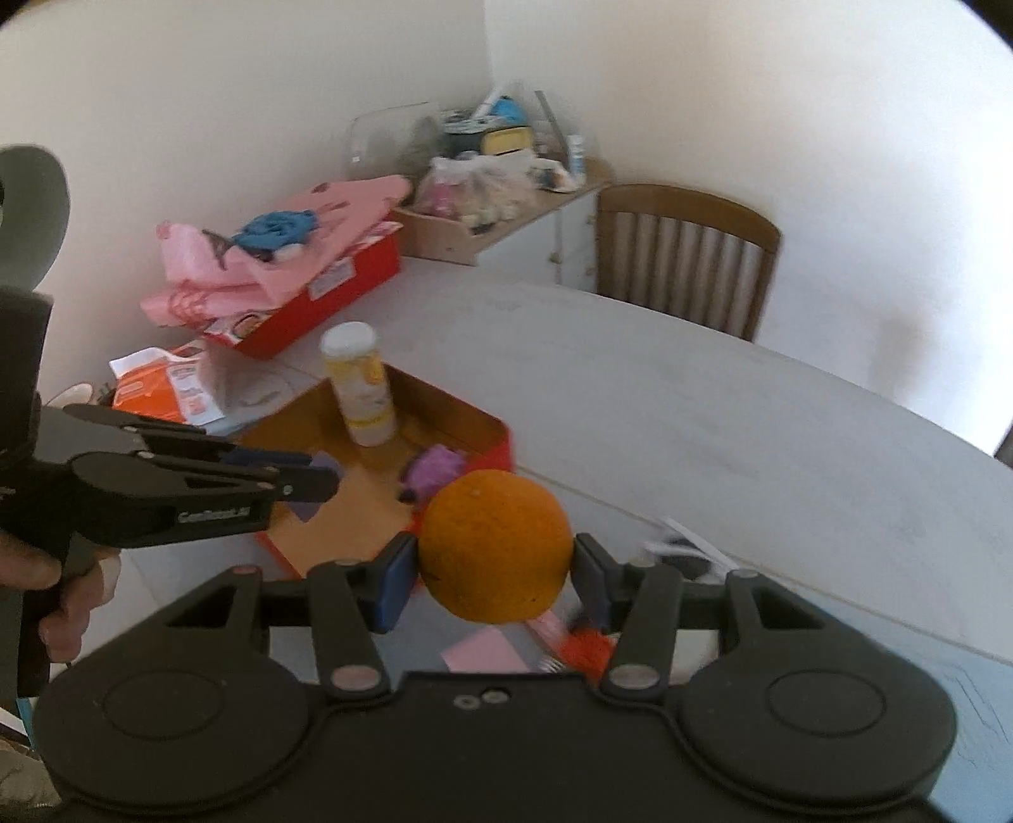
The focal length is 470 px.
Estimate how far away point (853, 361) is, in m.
0.939
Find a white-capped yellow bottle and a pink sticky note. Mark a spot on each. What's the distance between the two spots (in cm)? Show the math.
White-capped yellow bottle: at (349, 352), depth ~ 34.8 cm
Pink sticky note: at (487, 653), depth ~ 27.6 cm
Difference across the image ~ 22.7 cm
Depth difference = 34.8 - 27.6 = 7.2 cm
Straight-line distance = sqrt(difference across the image**2 + depth difference**2) = sqrt(22.7**2 + 7.2**2) = 23.8 cm
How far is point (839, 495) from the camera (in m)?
0.337
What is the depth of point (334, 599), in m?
0.079
